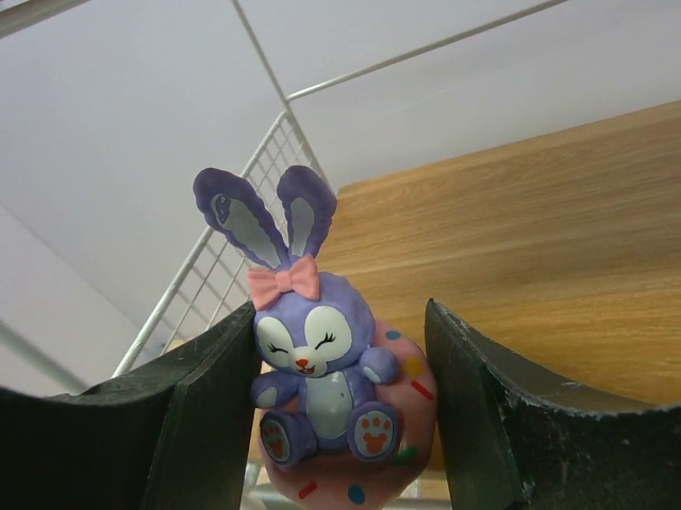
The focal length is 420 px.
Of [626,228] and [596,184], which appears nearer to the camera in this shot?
[626,228]

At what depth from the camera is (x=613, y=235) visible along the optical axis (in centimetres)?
16.8

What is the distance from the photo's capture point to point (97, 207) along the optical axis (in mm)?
502

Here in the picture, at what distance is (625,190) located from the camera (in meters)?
0.182

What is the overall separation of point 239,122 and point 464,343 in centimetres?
36.6

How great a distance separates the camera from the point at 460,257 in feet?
0.640

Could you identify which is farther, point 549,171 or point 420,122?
point 420,122

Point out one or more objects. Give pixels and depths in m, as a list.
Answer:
- bunny (317, 367): 0.115 m

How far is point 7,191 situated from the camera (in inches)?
19.74

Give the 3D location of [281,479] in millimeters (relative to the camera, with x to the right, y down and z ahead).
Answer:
(-19, 60, 115)

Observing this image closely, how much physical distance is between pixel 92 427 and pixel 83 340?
0.639 metres

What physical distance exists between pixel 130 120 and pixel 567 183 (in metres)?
0.403

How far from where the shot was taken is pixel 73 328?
1.870ft

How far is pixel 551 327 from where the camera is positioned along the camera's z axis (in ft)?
0.491

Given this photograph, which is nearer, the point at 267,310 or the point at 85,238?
the point at 267,310

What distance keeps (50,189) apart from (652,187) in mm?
581

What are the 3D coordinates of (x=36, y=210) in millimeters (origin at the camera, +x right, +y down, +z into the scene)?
(-392, -64, 519)

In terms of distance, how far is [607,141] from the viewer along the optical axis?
0.211m
